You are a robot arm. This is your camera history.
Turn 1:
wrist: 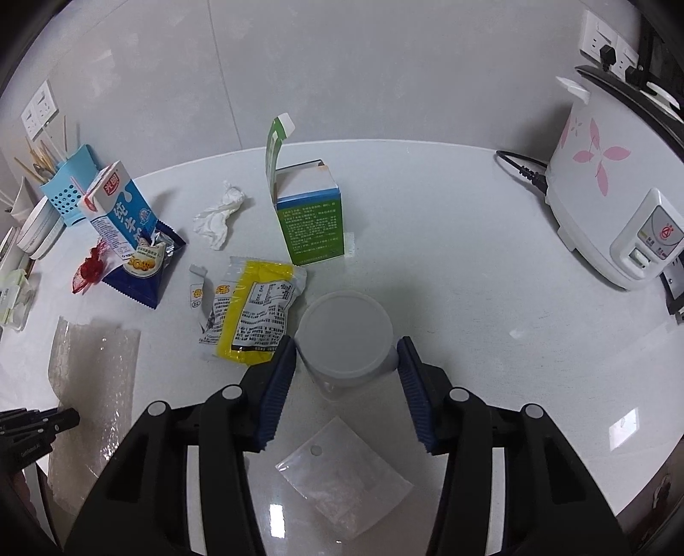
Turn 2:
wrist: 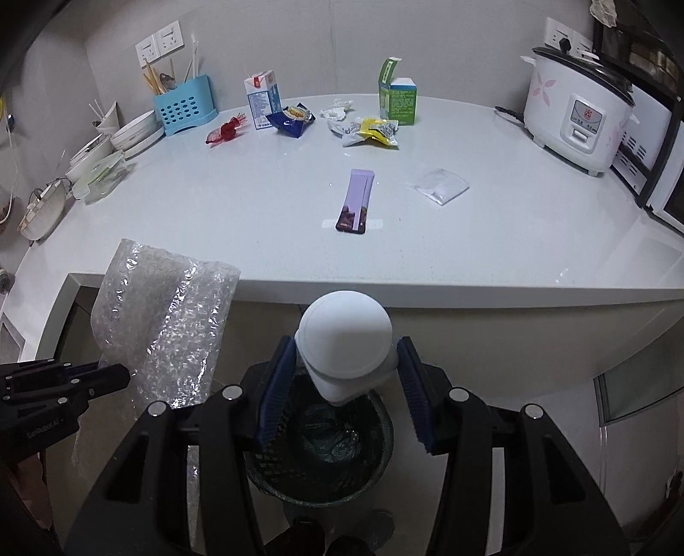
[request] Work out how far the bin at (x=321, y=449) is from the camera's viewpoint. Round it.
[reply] 59 centimeters.
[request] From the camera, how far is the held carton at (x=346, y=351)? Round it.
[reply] 9 centimeters.
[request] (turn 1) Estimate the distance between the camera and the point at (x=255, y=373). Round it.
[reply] 9 centimeters.
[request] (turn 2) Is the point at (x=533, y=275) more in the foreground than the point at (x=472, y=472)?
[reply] No.
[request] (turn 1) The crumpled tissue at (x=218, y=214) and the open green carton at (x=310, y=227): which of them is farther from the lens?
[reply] The crumpled tissue.
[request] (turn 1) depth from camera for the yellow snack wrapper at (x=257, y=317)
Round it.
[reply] 18 centimeters.
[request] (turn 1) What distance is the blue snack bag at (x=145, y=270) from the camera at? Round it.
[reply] 20 centimeters.
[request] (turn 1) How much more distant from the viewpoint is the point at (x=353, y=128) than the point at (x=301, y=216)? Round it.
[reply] 15 centimeters.
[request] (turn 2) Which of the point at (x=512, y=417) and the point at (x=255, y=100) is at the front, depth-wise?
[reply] The point at (x=512, y=417).
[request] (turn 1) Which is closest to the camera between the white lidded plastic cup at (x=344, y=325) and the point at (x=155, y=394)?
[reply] The white lidded plastic cup at (x=344, y=325).
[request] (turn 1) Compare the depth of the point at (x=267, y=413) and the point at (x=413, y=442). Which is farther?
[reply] The point at (x=413, y=442).
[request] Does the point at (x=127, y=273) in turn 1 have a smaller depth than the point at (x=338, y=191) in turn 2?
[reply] Yes.
